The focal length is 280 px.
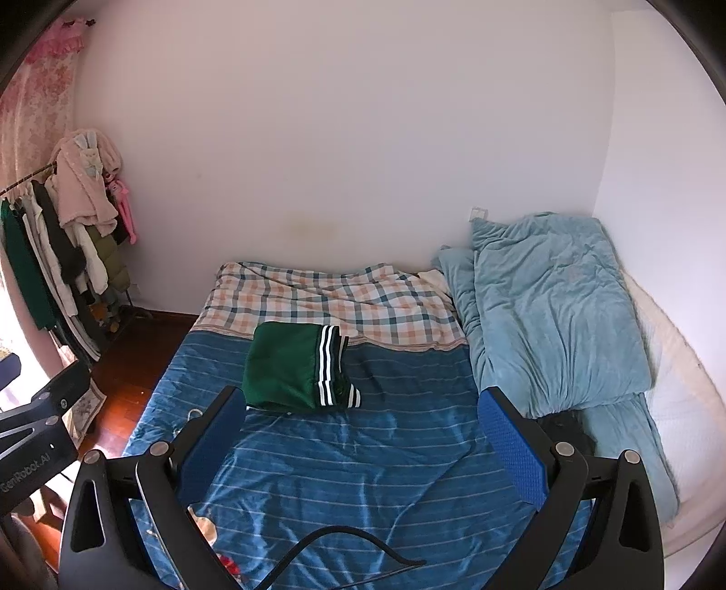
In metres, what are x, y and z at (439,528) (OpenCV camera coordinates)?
(0.186, 0.528, 0.476)

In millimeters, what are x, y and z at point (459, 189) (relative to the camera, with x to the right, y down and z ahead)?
(430, -491, 1080)

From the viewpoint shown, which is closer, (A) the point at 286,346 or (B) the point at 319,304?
(A) the point at 286,346

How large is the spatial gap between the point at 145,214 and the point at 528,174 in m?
1.96

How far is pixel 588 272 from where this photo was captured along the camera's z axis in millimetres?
861

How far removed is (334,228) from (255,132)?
0.57 meters

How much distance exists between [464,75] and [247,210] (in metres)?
1.12

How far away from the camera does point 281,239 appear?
49.71 inches

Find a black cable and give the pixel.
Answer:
[345, 529]

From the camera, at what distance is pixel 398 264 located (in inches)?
51.87

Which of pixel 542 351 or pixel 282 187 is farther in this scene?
pixel 282 187

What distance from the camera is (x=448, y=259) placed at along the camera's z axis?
1180 millimetres

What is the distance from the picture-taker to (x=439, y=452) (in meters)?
0.66

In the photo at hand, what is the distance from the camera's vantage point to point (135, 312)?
1476mm

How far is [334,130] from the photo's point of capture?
95.7 centimetres

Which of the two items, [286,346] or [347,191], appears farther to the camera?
[347,191]

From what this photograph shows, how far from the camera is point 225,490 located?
50.6 cm

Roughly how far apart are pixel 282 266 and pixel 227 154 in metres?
0.62
